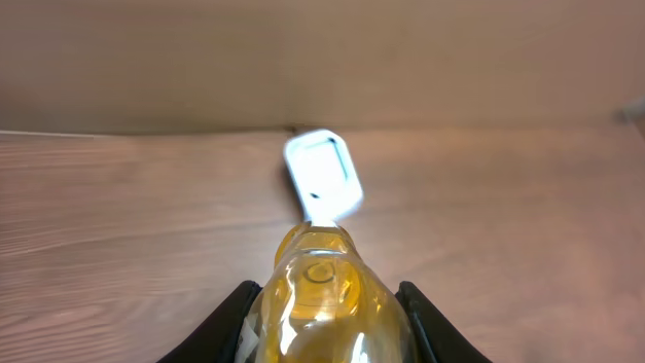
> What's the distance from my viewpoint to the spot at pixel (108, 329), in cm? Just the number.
42.4
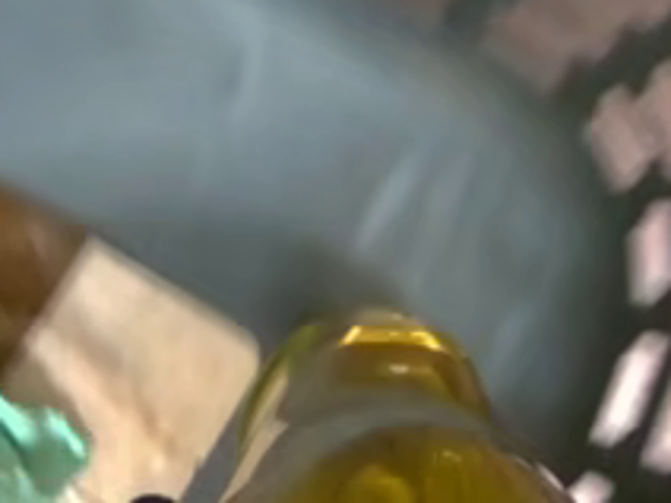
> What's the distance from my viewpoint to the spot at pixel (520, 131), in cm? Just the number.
23.2
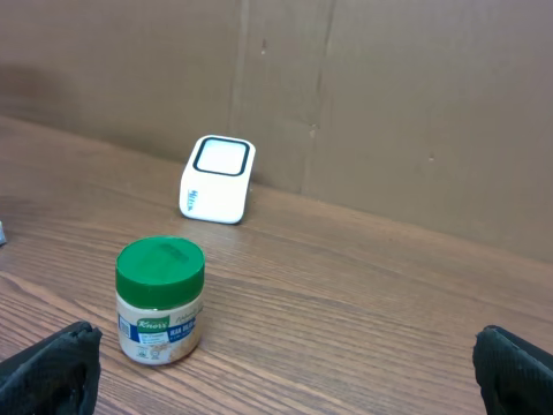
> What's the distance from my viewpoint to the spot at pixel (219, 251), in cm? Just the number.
46.4
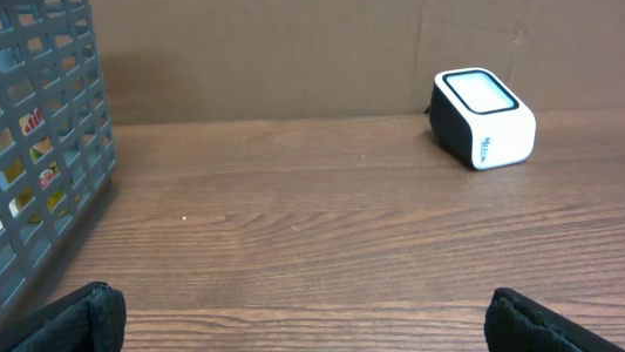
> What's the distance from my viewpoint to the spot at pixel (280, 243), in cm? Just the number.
36.4
